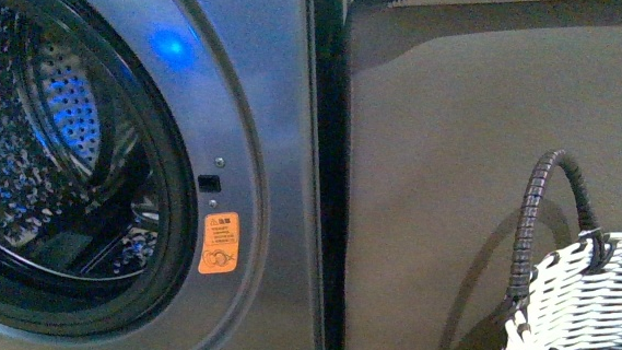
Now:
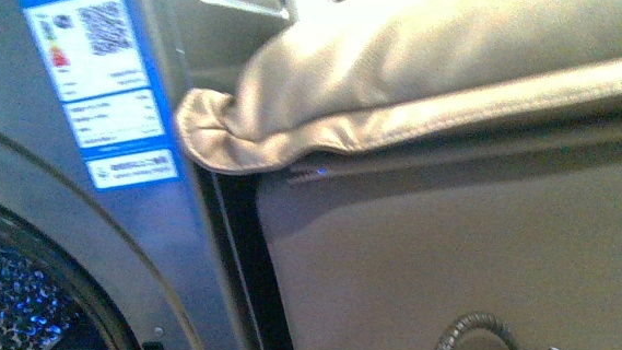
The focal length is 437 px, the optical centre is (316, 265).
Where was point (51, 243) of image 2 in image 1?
[118, 44]
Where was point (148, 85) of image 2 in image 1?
out of view
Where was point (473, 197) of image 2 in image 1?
[572, 39]
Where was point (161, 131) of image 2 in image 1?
out of view
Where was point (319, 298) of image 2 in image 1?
[391, 143]
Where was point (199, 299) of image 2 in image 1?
[273, 124]
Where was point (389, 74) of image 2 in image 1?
out of view
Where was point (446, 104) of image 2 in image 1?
out of view
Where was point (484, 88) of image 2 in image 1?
out of view
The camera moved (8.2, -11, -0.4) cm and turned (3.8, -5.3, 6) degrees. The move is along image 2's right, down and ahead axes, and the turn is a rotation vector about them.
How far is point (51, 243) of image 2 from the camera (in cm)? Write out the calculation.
Same point in image 1: (118, 44)
Lens distortion: small
Without the rotation = (118, 44) rotated by (-3.8, 5.3, -6) degrees = (151, 105)
Disparity in y = 105 − 243 = -138 px
Pixels from centre = 105 − 265 = -160 px
Depth = (focal length × move down − pixels from centre × move ahead) ÷ disparity = (437 × (-11) − (-160) × (-0.4)) ÷ (-138) = (-4807 − 64) ÷ (-138) = -4871 ÷ (-138) = 35.3 cm
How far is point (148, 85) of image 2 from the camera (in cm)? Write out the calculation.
Same point in image 1: out of view, so can't triangulate
Depth ≈ 27.1 cm
